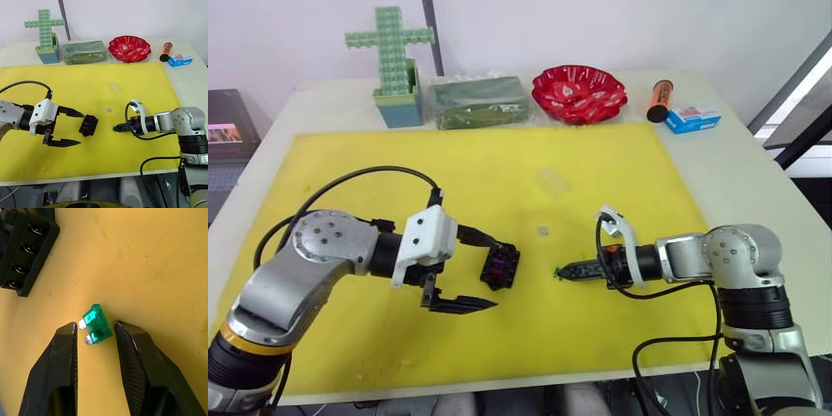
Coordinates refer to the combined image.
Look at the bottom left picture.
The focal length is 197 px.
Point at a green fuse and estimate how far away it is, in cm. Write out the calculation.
Position in the image: (96, 325)
Edge pixels: (88, 311), (101, 342)
Span in the image = √((101 - 88)² + (342 - 311)²) = 34 px
Real span ≈ 1.7 cm
Depth = focal length × real span / span in the image = 197 × 1.7 / 34 = 9.8 cm
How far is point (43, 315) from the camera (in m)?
0.145
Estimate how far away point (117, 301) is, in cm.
9.8
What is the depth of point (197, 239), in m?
0.071
